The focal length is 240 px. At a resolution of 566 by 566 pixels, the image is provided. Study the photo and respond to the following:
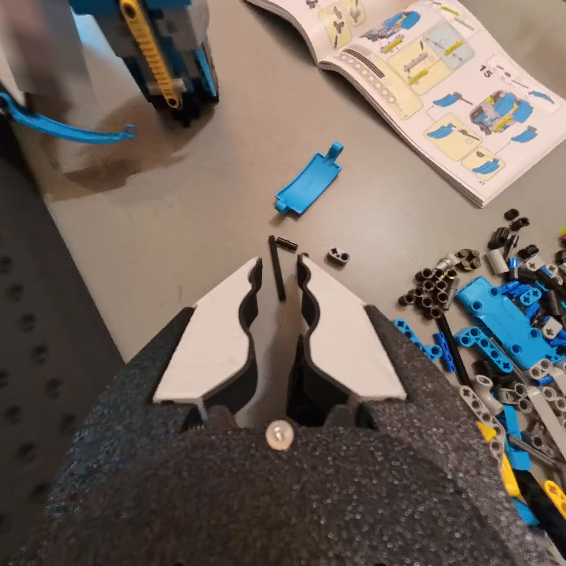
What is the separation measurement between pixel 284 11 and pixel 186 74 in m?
0.12

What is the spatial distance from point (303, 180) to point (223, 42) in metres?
0.17

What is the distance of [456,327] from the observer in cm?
15.6

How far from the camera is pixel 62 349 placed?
13.8cm

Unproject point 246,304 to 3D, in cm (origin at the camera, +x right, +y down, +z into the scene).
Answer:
(-1.5, 0.9, 9.7)

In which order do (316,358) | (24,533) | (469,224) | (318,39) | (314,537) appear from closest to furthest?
(314,537), (316,358), (24,533), (469,224), (318,39)

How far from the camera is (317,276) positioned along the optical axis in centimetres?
11.2

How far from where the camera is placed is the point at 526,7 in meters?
0.23

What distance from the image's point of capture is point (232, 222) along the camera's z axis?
0.18 meters

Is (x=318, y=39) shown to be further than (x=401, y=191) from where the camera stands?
Yes

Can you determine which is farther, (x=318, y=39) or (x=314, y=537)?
(x=318, y=39)

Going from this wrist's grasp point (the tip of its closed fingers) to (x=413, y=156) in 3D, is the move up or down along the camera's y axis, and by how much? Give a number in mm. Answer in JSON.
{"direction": "up", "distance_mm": 86}

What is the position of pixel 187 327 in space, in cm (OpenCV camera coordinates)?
(-3.4, 1.6, 8.5)

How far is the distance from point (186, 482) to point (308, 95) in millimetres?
262

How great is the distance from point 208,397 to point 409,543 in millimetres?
49

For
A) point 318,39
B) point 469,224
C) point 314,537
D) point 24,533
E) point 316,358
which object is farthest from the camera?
point 318,39

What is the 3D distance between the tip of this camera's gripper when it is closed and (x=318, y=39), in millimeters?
207

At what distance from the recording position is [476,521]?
0.132ft

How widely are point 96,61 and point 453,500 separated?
14.31 inches

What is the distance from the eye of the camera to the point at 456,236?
0.17 m

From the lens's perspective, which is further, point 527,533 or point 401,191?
point 401,191

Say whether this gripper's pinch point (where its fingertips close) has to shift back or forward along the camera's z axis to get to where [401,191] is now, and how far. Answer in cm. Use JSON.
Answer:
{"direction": "forward", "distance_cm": 3.0}

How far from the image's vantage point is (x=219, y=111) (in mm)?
204

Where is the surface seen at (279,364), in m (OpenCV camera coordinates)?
(-0.002, 0.052, 0.152)

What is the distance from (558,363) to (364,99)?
23.8 cm

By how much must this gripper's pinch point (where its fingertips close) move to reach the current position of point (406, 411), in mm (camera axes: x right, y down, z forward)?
(32, 47, -93)

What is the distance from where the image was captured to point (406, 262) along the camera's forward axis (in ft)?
0.55
